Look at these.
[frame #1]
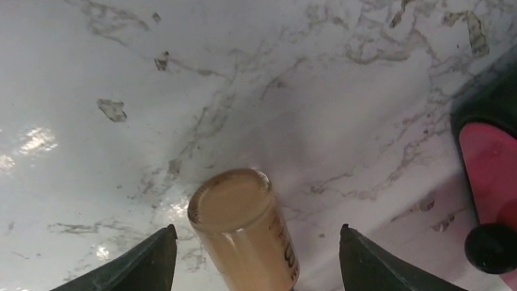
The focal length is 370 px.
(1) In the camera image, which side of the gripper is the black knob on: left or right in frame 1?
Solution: Right.
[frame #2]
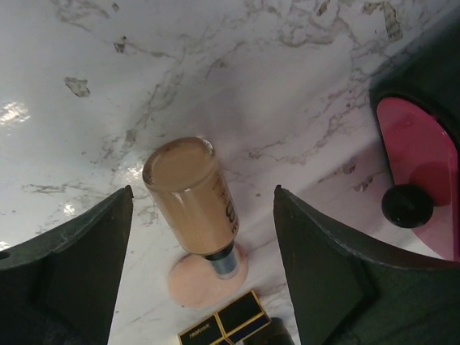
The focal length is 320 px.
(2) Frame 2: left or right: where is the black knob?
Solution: Right.
